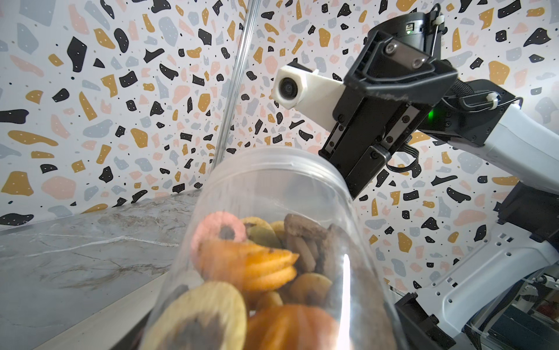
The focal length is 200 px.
Query: What movement along the gripper's own three axes takes its tips to the jar @ (231,280)? Measure in inches. Number only. Count right and up and forward as positive.
Result: -0.5, 1.7, -1.1
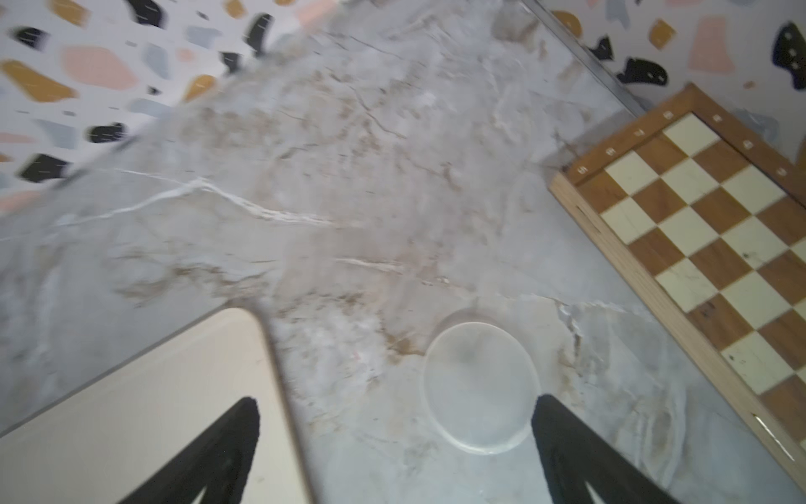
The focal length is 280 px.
Query: What movement along the gripper's own three axes takes its tips to the chessboard @ (684,196)? Measure in inches. Number only. Positive means right and up and forward.
Result: 7.8, 1.2, 5.1
